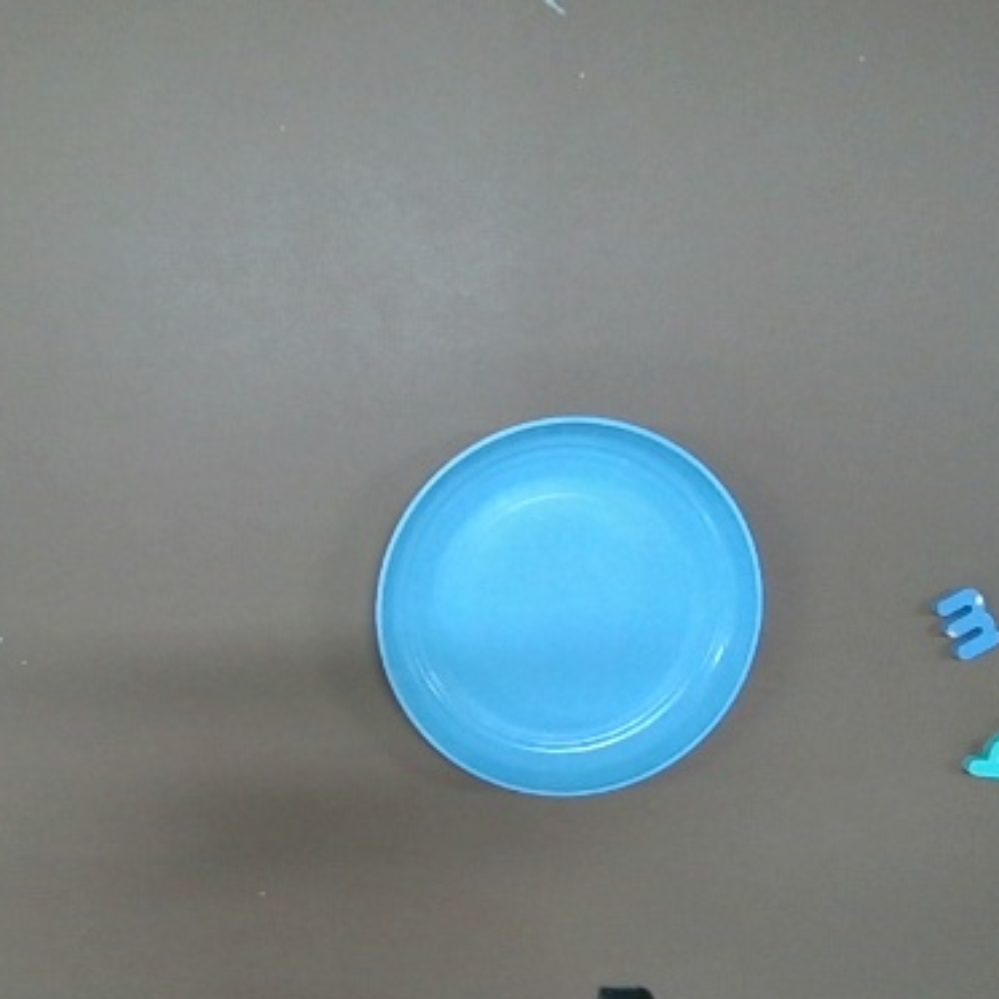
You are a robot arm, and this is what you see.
Operator: Teleop here, how wide is the blue plate so I can set the jaws?
Robot: 19.7 centimeters
Operator: Along the viewing direction, how far away is the blue plate?
Robot: 54.5 centimeters
